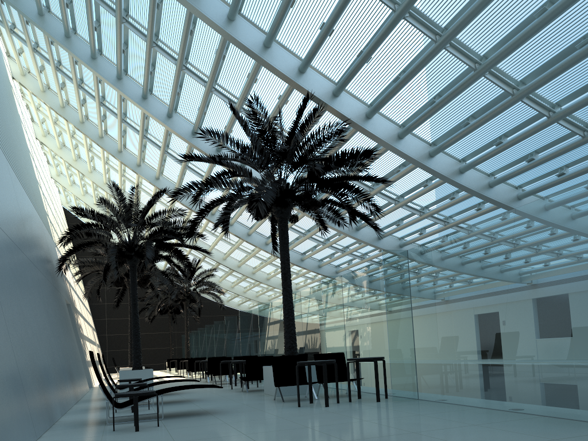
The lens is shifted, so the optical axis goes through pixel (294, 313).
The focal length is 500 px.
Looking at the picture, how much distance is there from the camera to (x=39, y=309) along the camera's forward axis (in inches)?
399

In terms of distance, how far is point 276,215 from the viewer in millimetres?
11789

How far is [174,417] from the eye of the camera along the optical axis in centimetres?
812

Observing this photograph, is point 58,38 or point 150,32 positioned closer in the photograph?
point 150,32

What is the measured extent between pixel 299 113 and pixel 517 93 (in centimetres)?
452

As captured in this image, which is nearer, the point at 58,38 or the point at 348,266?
the point at 58,38

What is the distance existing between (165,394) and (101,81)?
11.7 m

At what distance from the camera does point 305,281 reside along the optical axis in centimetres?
2934

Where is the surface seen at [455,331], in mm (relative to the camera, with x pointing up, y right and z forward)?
(-268, 2482, 7715)

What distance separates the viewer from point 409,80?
34.6 ft

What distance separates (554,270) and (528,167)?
7185 millimetres

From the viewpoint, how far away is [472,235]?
23.9ft

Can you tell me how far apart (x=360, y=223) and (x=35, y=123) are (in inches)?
763

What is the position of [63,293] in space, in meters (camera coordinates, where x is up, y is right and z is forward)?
(0.70, -7.90, 17.16)

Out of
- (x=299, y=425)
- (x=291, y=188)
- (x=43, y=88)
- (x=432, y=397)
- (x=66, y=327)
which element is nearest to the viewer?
(x=299, y=425)

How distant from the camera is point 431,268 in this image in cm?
826

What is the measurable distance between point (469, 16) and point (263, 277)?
22195 millimetres

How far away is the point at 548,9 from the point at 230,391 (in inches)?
409

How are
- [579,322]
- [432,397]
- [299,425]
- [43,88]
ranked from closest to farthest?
[579,322] < [299,425] < [432,397] < [43,88]

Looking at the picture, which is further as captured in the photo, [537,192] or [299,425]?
[537,192]

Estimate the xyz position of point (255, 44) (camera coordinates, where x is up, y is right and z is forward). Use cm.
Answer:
(613, -88, 1140)

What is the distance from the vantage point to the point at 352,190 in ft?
40.1

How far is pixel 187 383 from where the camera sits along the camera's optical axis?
58.9ft
